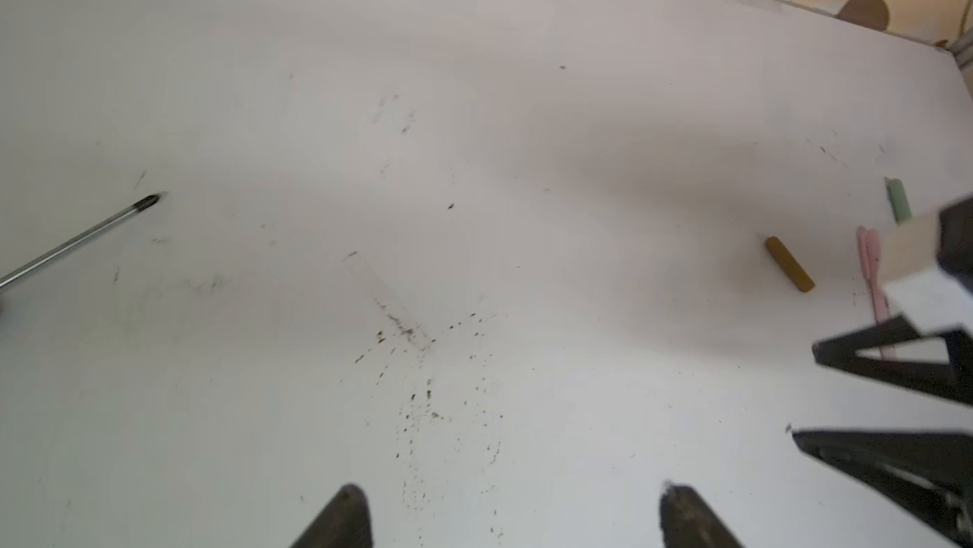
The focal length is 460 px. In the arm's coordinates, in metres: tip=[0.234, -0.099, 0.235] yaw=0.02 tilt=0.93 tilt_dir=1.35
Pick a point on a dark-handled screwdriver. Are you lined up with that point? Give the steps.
Dark-handled screwdriver: pixel (65, 246)
Spot straight below the gripper: (404, 490)
Gap right in the image ≈ -0.216 m
Gap up in the image ≈ 0.128 m
Image right, in the arm's axes = (cos(yaw), sin(yaw)) = (cos(0.02), sin(0.02)) = (1.000, 0.020)
Image up, in the arm's axes = (-sin(yaw), cos(yaw)) = (-0.020, 1.000)
Move = gap right × image right + gap up × image up = -0.216 × (1.000, 0.020) + 0.128 × (-0.020, 1.000) = (-0.219, 0.124) m
Target = tip + move = (0.234, -0.099) + (-0.219, 0.124) = (0.015, 0.025) m
Length of the move = √((-0.219)² + 0.124²) = 0.252 m
Lined up (within 0.02 m)? 0.252 ≥ 0.02, so no
